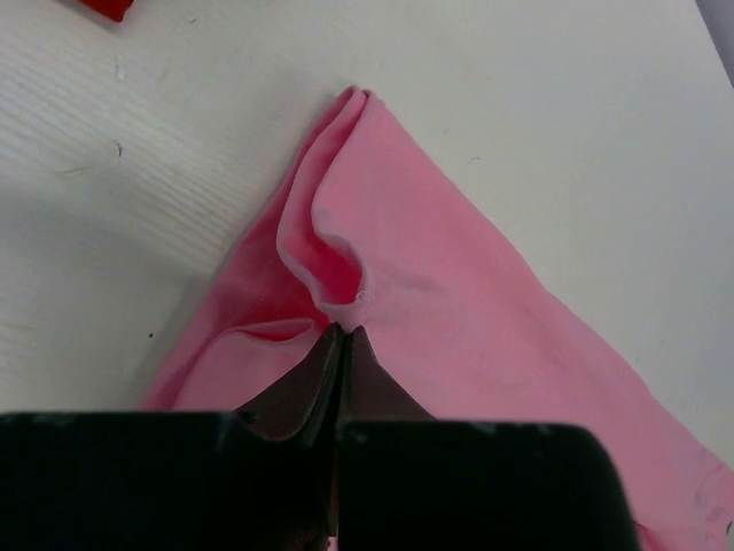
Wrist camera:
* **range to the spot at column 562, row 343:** 0.304 metres
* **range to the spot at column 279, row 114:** 0.185 metres
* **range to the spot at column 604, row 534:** 0.028 metres
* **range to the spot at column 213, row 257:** 0.181 metres
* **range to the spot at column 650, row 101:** 0.320 metres
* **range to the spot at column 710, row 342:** 0.440 metres
